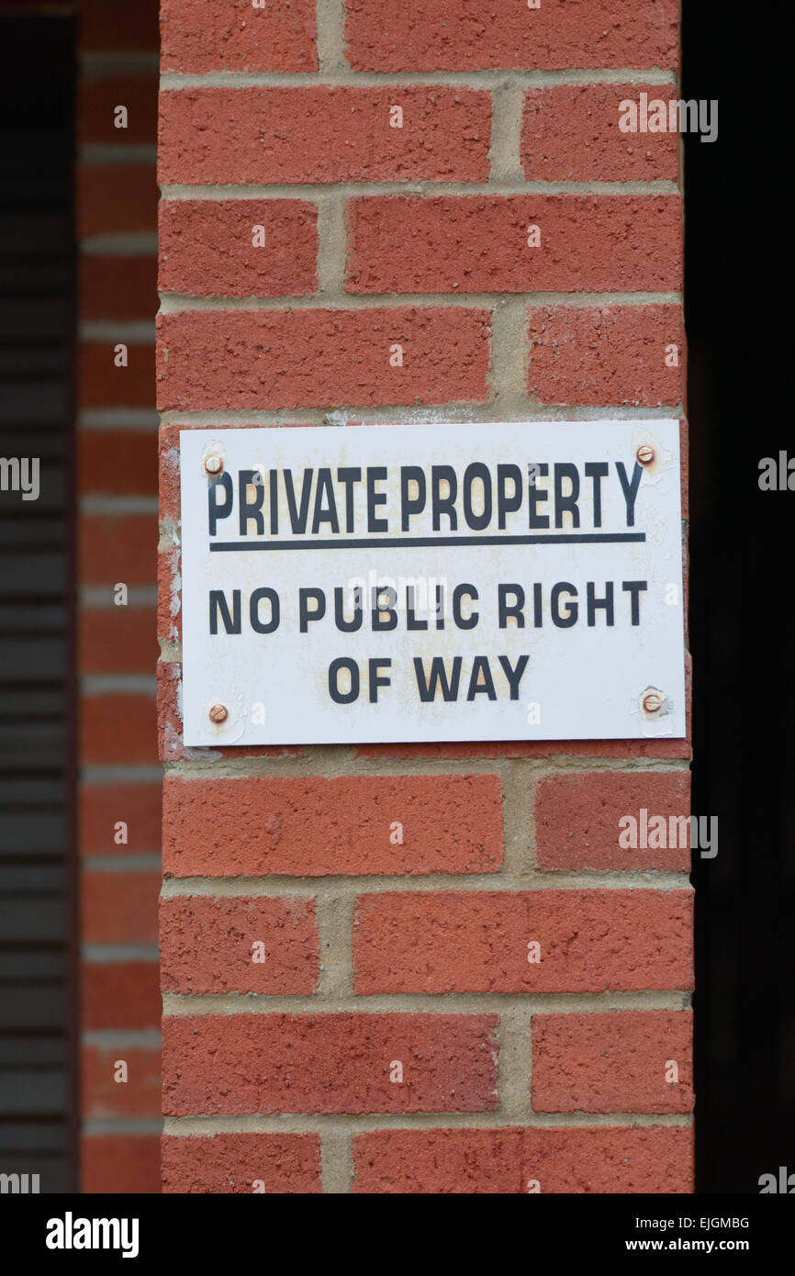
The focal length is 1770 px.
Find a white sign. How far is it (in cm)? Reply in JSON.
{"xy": [432, 585], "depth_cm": 112.9}
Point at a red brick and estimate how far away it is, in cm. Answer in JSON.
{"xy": [525, 1161], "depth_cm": 112.3}
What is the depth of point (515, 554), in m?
1.127
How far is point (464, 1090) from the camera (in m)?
1.123
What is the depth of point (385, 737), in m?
1.125
